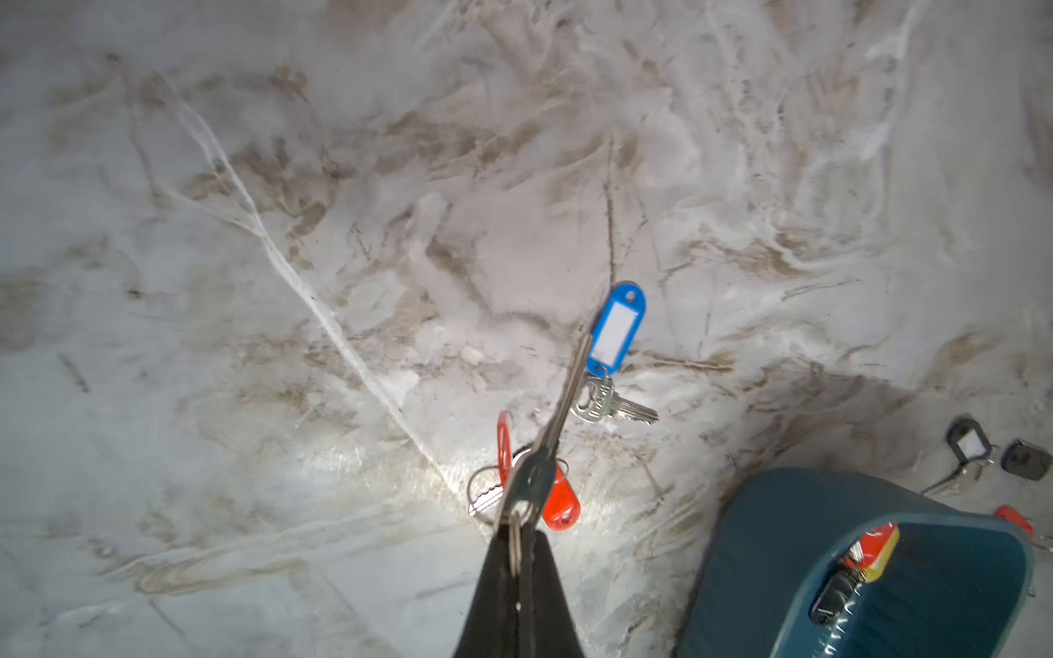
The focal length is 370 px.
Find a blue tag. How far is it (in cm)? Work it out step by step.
Location: (627, 305)
Endpoints: (595, 375), (635, 285)
Span in the image = √((635 - 595)² + (375 - 285)²) = 98 px
Real span ≈ 4.8 cm
Depth = focal length · real span / span in the image = 370 · 4.8 / 98 = 18.1 cm
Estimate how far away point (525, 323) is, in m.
0.184
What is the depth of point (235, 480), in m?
0.174
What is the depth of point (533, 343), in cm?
18.7
